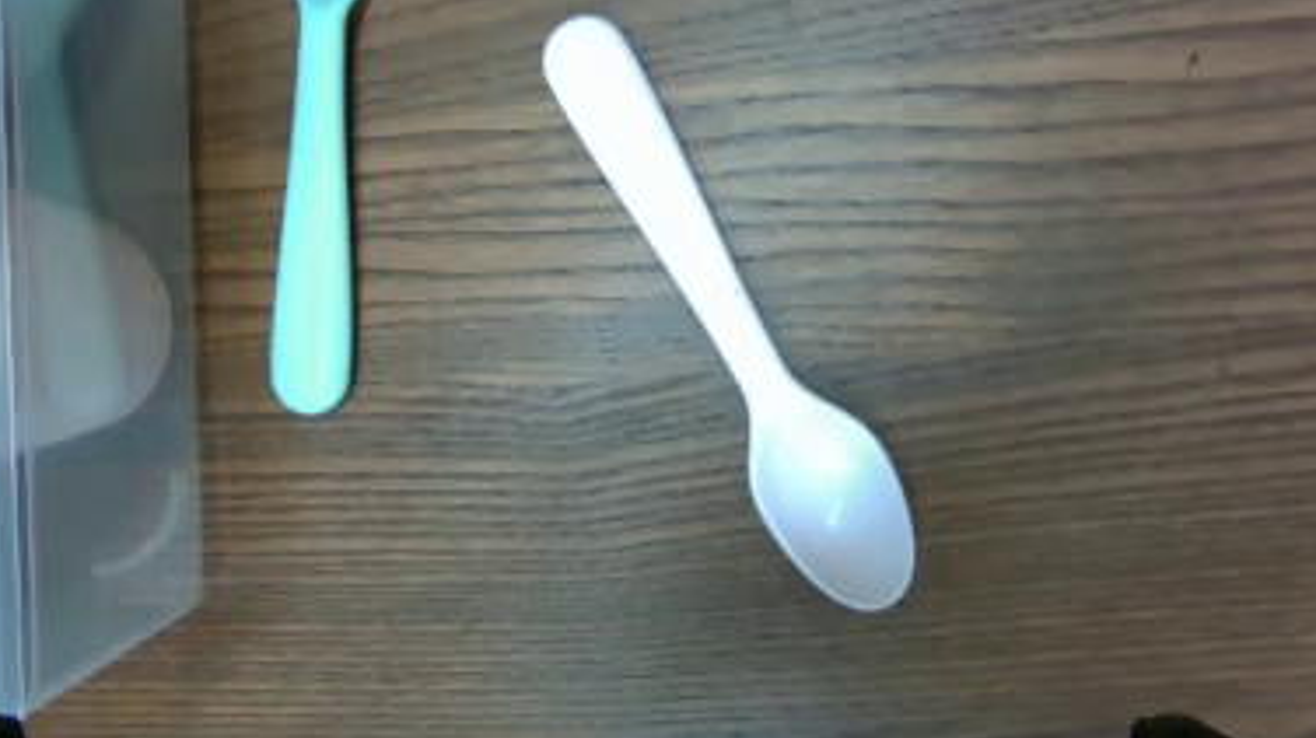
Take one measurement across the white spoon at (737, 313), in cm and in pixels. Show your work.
Physical size ≈ 15.8 cm
Edge pixels: (590, 19), (885, 607)
Size in pixels = √((885 - 590)² + (607 - 19)²) = 658 px
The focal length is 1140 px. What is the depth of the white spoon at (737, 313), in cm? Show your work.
Depth = focal length · physical size / size in pixels = 1140 · 15.8 / 658 = 27.4 cm
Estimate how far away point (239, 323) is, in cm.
30.7
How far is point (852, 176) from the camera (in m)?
0.28
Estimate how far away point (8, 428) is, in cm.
21.3
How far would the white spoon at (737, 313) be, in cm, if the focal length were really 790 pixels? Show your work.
Depth = focal length · physical size / size in pixels = 790 · 15.8 / 658 = 19.0 cm
